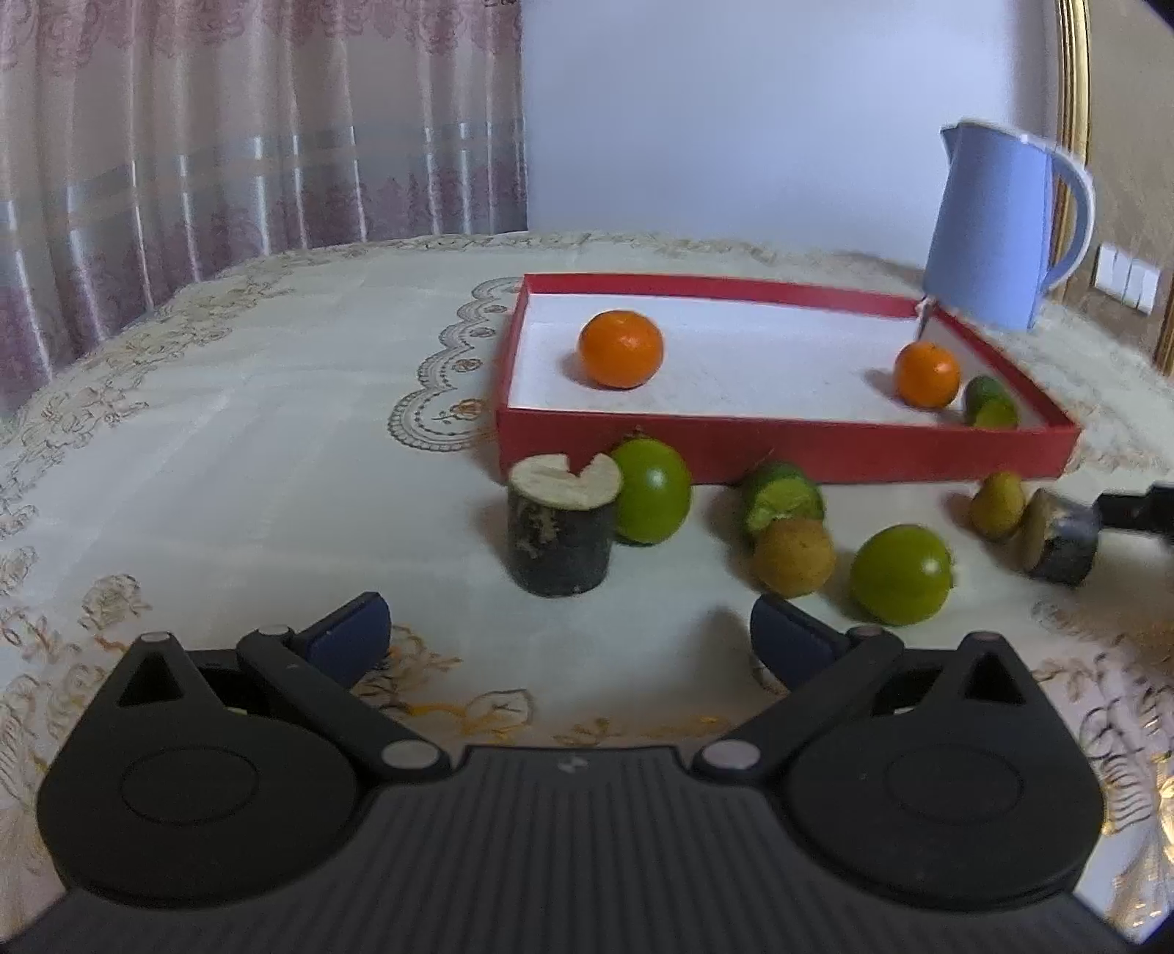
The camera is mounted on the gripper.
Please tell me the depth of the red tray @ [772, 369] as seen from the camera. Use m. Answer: 0.302
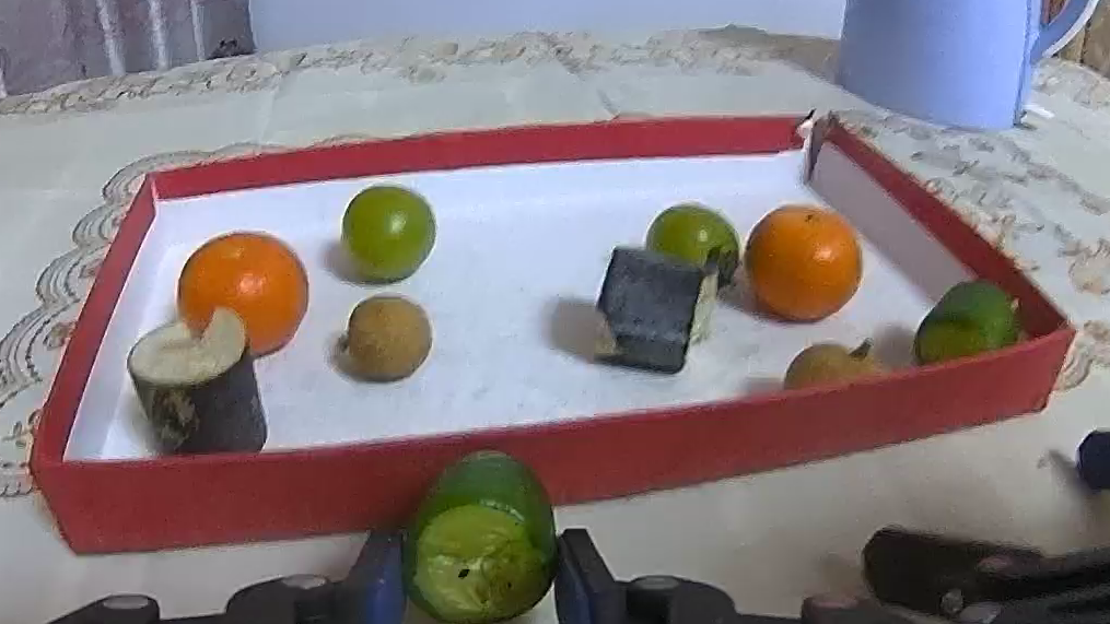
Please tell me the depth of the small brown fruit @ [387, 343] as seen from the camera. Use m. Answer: 0.238
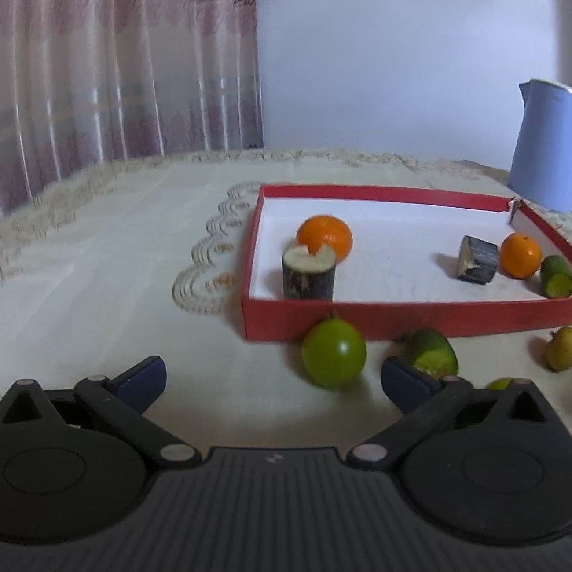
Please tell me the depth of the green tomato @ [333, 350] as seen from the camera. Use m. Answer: 0.151
